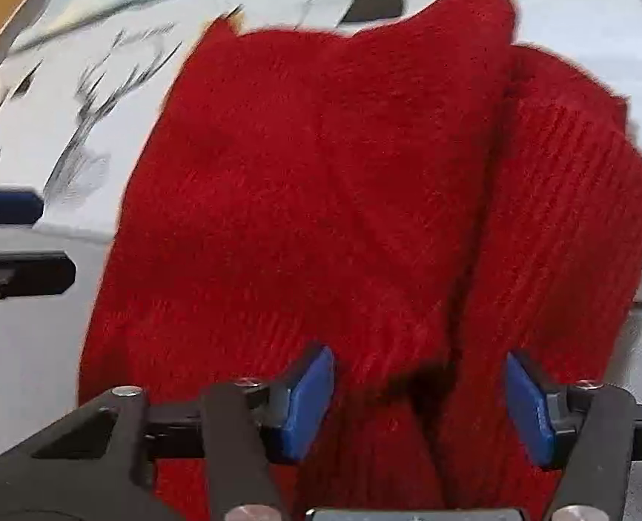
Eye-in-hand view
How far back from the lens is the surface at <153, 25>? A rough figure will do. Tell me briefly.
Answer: The depth of the surface at <153, 25> is 598 millimetres.
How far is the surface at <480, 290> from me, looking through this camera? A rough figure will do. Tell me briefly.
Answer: The distance from the camera to the surface at <480, 290> is 182 millimetres.
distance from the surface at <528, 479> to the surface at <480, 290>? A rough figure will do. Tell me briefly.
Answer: As the crow flies, the surface at <528, 479> to the surface at <480, 290> is 65 millimetres.
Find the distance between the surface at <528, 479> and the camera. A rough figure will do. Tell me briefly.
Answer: From where the picture was taken, the surface at <528, 479> is about 153 millimetres away.
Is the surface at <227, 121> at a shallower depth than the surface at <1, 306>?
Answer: yes
